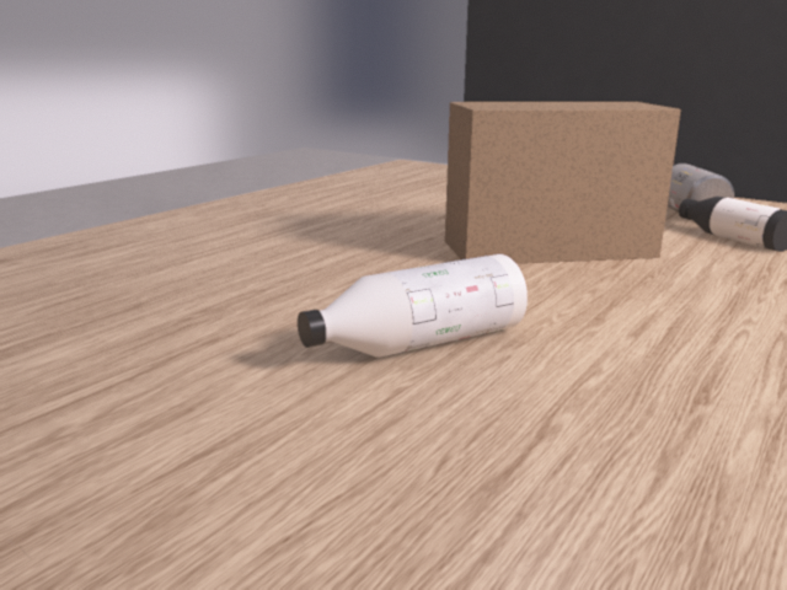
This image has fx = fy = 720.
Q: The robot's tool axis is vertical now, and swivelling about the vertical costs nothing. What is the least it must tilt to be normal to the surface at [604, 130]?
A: 90 deg
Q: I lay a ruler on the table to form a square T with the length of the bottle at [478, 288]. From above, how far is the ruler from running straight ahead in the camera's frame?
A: 30 deg
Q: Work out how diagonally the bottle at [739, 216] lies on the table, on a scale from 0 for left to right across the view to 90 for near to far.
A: 60 deg
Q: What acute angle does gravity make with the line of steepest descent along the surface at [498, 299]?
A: 13 deg
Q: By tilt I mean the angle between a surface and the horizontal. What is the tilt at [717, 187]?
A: 90 deg
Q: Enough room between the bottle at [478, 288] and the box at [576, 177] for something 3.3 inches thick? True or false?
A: true
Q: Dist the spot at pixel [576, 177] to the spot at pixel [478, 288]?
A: 12.1 inches
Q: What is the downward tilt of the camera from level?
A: 19 deg
